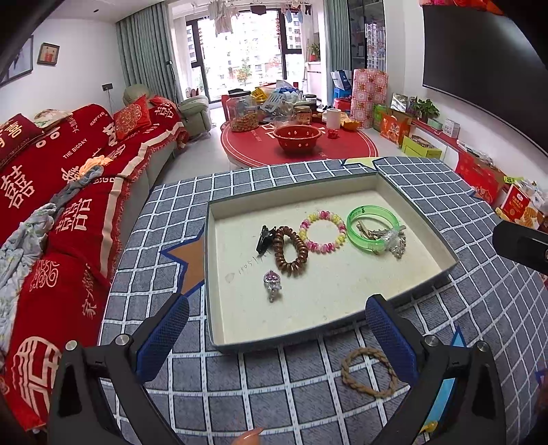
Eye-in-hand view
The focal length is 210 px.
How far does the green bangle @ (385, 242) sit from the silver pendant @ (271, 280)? My estimate is 148 millimeters.
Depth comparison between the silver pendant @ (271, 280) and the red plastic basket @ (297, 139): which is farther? The farther one is the red plastic basket.
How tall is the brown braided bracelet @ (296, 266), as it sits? It stands 27 millimeters high.
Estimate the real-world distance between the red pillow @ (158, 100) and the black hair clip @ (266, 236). approx 2598 millimeters
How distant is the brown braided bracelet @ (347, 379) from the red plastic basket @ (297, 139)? Around 682 millimeters, point to point.
